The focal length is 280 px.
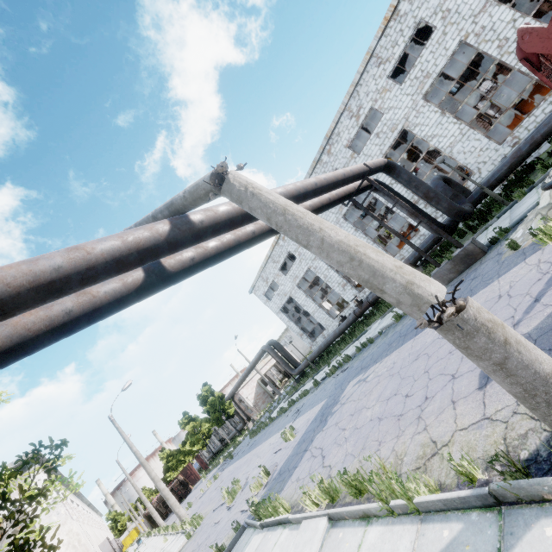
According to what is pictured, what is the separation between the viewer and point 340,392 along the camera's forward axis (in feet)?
36.2

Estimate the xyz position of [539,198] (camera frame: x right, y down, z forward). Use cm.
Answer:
(832, -244, 871)

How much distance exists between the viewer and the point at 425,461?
150 inches

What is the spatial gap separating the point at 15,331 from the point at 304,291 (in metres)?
25.6

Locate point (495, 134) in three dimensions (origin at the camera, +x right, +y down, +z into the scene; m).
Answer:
(13.91, -8.93, 17.48)

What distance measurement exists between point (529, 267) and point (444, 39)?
629 inches

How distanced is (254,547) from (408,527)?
16.6ft

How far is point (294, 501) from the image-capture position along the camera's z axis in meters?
6.46

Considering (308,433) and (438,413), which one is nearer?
(438,413)

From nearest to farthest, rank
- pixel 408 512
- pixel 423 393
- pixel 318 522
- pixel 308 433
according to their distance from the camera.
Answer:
pixel 408 512
pixel 318 522
pixel 423 393
pixel 308 433

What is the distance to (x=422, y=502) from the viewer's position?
310 cm

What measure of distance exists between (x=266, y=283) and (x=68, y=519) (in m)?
23.0

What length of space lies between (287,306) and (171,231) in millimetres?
29561

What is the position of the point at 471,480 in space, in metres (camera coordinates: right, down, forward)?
(2.05, 2.15, 2.90)

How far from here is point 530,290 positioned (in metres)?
4.94

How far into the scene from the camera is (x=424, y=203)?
60.5 feet

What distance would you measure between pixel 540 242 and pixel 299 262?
21.3 metres

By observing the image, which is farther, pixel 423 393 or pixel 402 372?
pixel 402 372

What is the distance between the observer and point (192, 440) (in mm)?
49562

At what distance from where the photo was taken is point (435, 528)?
2885 millimetres

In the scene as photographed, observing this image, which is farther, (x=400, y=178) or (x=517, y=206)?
(x=400, y=178)

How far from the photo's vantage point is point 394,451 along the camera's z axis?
461 cm

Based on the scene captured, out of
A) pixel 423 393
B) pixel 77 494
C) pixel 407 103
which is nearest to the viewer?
pixel 423 393
